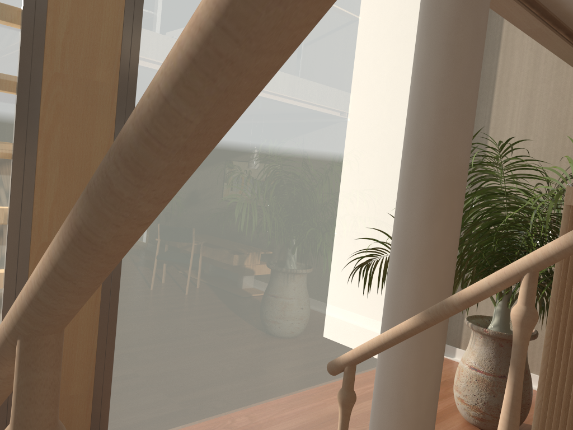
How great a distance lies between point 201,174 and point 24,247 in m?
1.03

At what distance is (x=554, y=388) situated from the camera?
1.31 meters

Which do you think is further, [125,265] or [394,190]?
[394,190]

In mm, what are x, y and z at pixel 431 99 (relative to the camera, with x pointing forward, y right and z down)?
(1440, 421, -334)

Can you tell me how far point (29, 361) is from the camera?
35 centimetres

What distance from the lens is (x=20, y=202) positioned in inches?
89.7

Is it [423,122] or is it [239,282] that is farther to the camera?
[239,282]

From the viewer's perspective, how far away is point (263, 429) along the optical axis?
124 inches

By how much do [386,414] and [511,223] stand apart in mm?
1939

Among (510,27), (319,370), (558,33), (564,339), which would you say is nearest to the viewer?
(564,339)

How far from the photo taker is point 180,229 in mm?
2890

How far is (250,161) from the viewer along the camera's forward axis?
10.4 feet

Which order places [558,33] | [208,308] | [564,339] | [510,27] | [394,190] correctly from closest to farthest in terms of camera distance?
[564,339] → [558,33] → [208,308] → [394,190] → [510,27]

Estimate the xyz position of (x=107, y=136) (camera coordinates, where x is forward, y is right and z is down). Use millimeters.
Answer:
(2515, -909, -396)

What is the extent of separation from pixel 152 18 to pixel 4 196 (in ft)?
3.84

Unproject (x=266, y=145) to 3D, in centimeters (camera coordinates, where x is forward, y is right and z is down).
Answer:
(325, -13, -45)

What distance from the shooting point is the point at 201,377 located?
3125 millimetres

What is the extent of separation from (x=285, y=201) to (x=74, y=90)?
5.07 feet

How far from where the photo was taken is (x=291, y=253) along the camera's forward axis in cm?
354

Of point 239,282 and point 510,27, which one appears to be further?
point 510,27

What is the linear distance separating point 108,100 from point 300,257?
1.74 m

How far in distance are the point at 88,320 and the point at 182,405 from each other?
0.88m

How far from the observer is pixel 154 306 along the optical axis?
2835 mm
